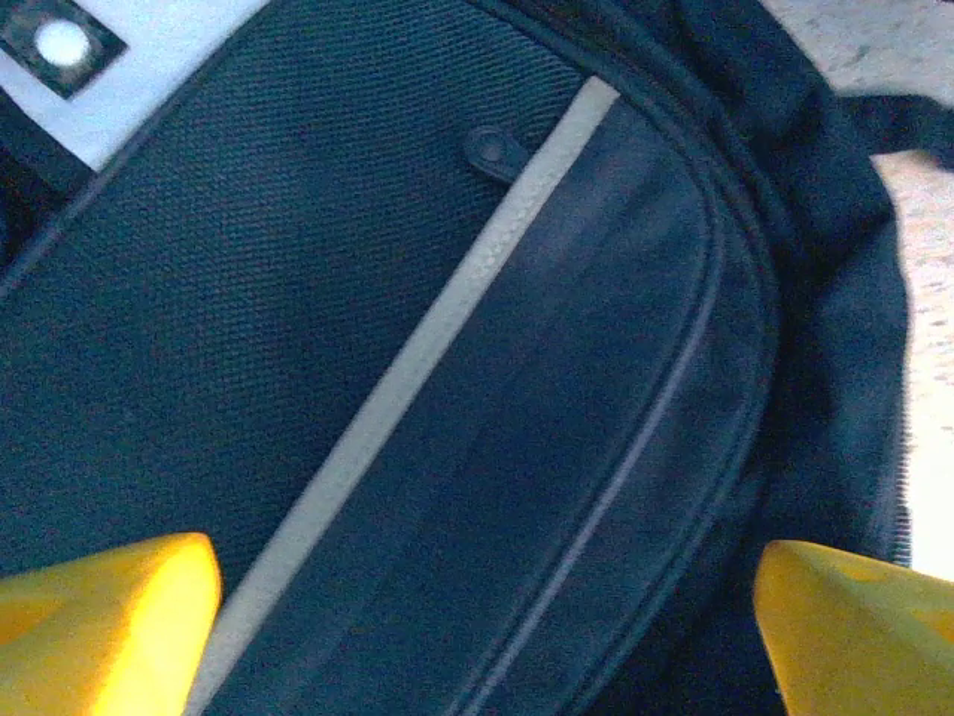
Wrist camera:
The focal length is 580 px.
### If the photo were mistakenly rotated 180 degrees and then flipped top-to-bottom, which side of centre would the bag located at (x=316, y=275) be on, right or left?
right

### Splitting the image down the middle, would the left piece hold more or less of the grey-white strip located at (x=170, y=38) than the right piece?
more

